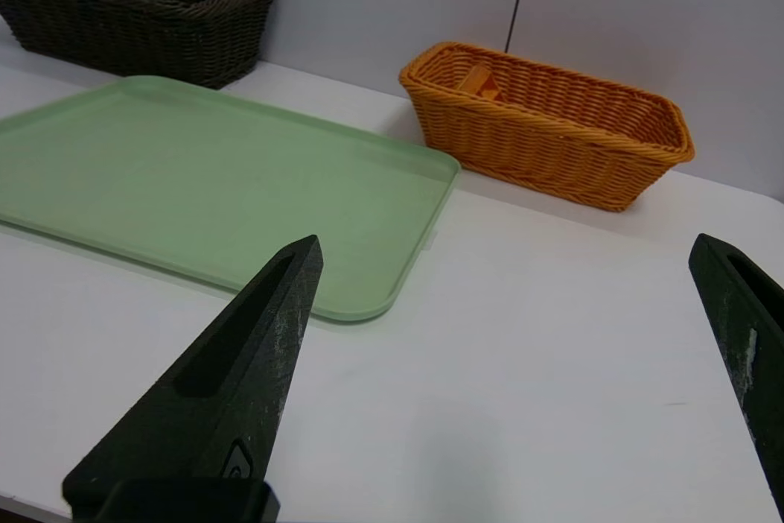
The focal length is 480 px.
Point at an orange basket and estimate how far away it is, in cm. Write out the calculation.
Position in the image: (578, 157)
Opposite edges: (404, 88), (675, 165)
Size in pixels = √((675 - 404)² + (165 - 88)²) = 282 px
Physical size ≈ 25.9 cm
Depth = focal length · physical size / size in pixels = 480 · 25.9 / 282 = 44.1 cm
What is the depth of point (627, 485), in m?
0.26
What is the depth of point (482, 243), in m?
0.41
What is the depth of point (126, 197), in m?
0.37
